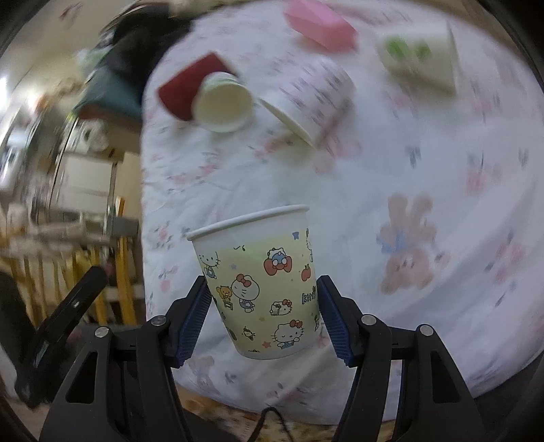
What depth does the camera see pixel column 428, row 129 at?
127 millimetres

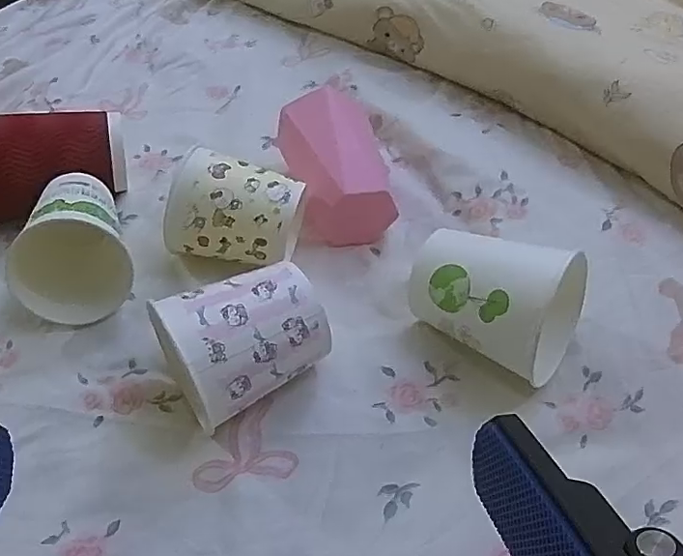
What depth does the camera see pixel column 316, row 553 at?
240 millimetres

